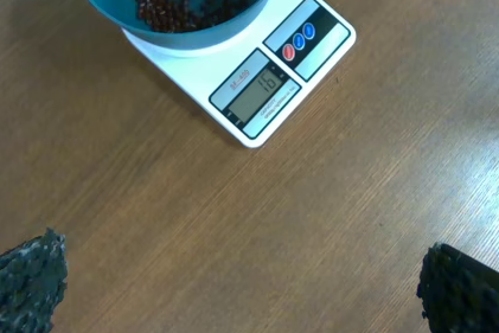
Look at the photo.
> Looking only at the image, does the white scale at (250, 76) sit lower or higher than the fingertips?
higher
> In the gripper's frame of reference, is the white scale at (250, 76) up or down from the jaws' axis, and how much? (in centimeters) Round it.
down by 4
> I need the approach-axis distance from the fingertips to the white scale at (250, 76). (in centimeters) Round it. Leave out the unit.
26
